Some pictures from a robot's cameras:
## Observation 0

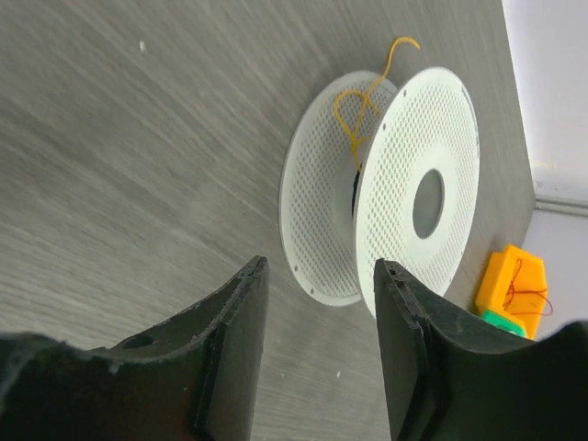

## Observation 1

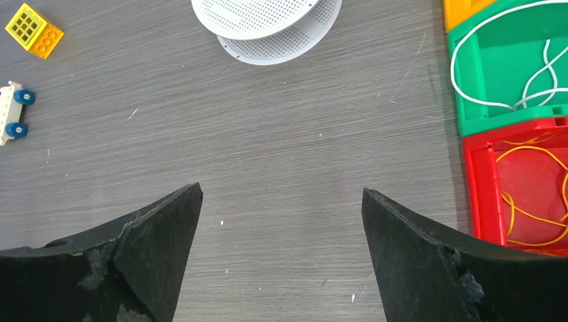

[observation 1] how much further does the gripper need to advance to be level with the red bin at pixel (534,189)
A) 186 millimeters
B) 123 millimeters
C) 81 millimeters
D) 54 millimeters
C
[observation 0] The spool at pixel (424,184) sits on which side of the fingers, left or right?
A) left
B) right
B
